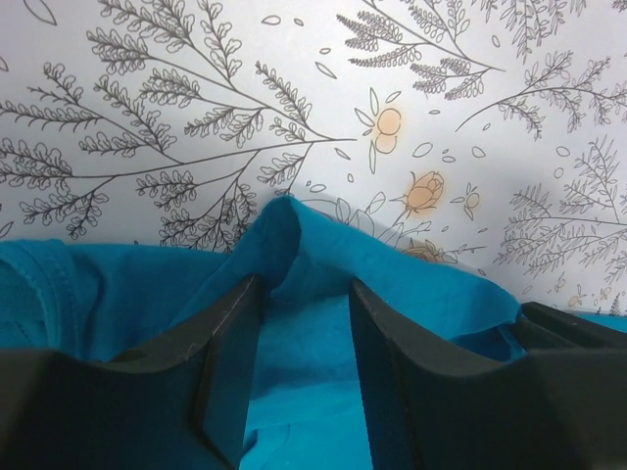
camera to the point at (149, 304) distance pls
In meters, please. -> 0.132
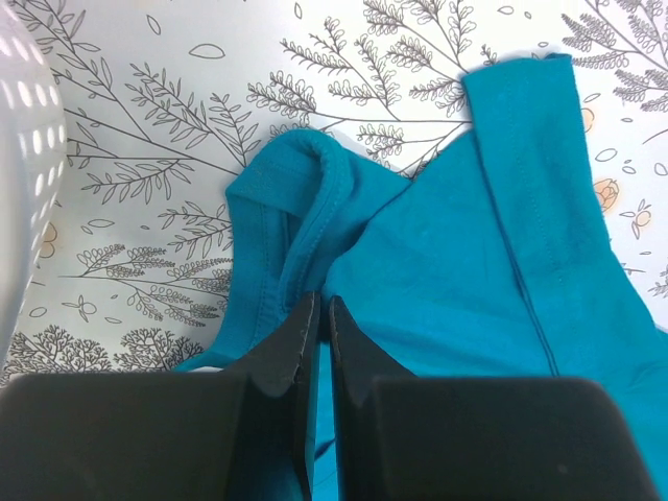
camera to the point at (140, 269) distance pls
In meters, please. -> 0.167
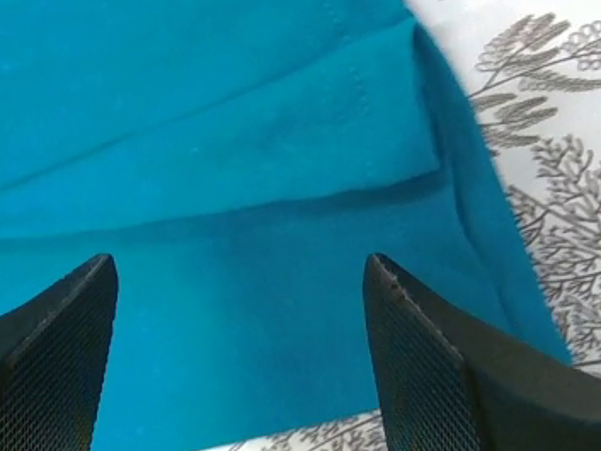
camera to the point at (334, 62) distance pls
In meters, please. -> 0.163
